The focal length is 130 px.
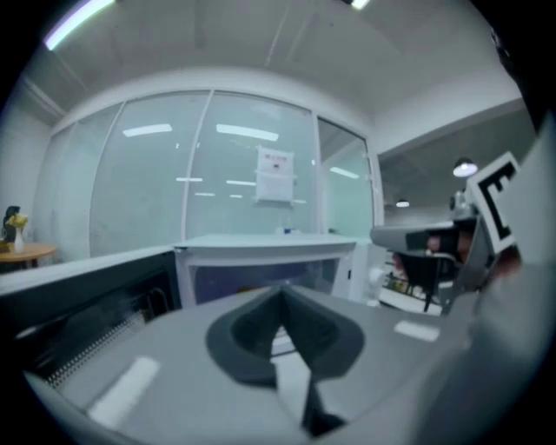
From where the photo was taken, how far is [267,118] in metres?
1.03

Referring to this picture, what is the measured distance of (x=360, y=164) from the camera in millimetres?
1572

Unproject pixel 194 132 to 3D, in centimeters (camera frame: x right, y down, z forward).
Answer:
(-70.8, -75.2, 84.3)

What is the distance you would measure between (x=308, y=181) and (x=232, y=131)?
2.609ft

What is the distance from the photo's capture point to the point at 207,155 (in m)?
0.88

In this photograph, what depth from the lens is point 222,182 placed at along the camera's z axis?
92.0 cm

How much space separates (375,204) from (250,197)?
1498mm

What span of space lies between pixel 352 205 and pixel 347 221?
242 mm

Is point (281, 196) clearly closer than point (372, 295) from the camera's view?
No

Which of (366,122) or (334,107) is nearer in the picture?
(334,107)

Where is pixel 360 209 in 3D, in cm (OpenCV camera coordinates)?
(110.1, -18.3, 162.9)

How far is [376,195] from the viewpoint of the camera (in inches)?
56.70

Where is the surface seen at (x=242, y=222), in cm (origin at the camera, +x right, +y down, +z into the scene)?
(-27.8, -0.9, 96.4)

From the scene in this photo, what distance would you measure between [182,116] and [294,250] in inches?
56.71

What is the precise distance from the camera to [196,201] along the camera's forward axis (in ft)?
2.83

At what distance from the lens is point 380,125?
1373mm

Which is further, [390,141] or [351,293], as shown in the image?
[390,141]

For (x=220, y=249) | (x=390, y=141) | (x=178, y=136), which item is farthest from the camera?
(x=390, y=141)

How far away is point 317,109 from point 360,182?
1091mm

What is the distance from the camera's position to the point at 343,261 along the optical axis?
0.821 feet

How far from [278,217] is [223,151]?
0.69 m

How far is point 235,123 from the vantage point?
94.6cm

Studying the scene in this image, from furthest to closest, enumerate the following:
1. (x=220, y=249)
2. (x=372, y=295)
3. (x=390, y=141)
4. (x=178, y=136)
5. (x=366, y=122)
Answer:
(x=366, y=122) → (x=390, y=141) → (x=178, y=136) → (x=372, y=295) → (x=220, y=249)
